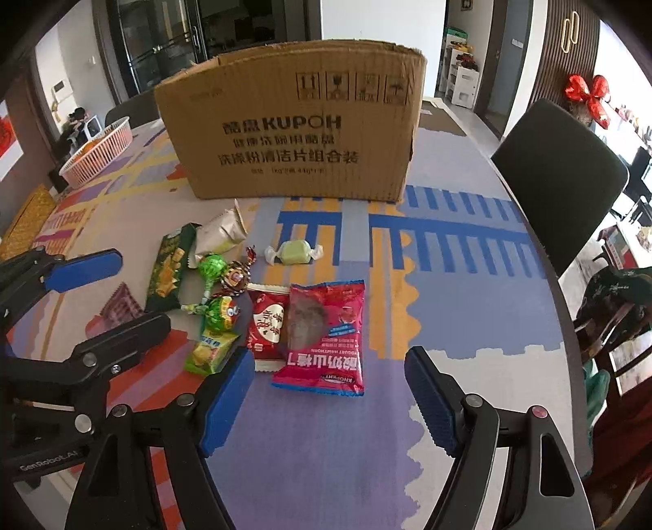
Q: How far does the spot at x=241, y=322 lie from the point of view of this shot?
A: 18.2 cm.
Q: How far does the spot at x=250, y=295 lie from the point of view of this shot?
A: 18.0 cm.
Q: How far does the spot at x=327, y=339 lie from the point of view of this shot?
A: 15.6 cm.
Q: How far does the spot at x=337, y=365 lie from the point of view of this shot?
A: 14.7 cm.
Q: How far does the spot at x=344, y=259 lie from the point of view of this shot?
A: 21.0 cm.
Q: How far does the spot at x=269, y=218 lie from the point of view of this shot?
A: 23.9 cm.
